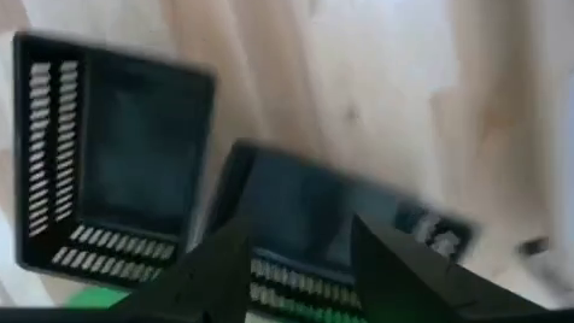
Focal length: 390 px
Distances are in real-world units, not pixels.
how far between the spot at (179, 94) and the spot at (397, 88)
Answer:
about 5.9 inches
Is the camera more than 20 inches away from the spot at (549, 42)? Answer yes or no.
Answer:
no
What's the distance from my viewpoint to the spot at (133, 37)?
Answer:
about 10.0 inches
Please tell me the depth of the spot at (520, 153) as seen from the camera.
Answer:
about 11.4 inches
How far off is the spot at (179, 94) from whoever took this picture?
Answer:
about 10.4 inches
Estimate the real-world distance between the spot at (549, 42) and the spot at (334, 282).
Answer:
about 8.8 inches
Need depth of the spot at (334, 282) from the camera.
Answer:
about 12.3 inches
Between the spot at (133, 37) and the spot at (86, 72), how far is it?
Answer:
about 1.6 inches
